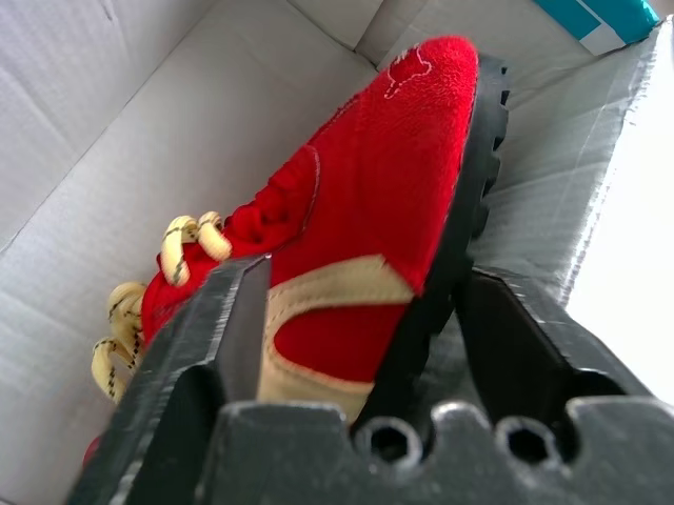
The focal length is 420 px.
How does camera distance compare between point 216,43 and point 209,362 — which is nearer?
point 209,362

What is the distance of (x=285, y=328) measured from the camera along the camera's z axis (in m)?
0.109

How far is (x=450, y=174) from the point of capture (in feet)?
0.297

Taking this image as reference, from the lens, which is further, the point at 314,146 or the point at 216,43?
the point at 216,43

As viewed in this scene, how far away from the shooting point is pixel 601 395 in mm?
61

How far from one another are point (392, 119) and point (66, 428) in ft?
0.560

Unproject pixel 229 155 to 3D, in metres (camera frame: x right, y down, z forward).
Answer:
(-0.052, -0.050, 0.204)

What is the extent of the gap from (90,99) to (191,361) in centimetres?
14.3

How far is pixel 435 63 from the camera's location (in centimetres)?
10.3

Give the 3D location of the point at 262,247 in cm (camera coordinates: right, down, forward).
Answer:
(-2.2, -0.2, 12.7)

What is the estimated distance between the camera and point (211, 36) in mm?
196

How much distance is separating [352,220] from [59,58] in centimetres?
11.0

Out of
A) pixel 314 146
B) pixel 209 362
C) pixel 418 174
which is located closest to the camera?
pixel 209 362

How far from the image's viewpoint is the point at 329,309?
103 mm

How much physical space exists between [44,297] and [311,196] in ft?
0.440

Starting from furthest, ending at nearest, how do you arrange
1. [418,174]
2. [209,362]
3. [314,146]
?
[314,146]
[418,174]
[209,362]

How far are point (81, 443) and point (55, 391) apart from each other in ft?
0.076

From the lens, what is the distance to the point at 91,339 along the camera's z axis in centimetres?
17.1

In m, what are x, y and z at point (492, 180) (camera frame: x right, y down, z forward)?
(0.036, -0.017, 0.095)

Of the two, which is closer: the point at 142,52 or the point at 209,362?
the point at 209,362

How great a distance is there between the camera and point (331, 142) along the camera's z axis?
0.405 feet

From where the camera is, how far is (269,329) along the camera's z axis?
0.112 metres

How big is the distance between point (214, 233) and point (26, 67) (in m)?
0.073
